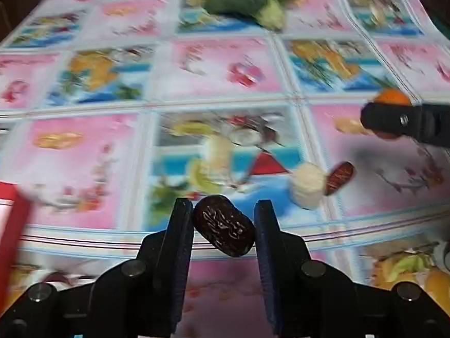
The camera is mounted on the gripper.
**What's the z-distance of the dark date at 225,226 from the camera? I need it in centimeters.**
Around 11.3cm.

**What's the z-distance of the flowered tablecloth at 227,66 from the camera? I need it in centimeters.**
Around 36.5cm.

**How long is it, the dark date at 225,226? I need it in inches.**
Roughly 1.1in.

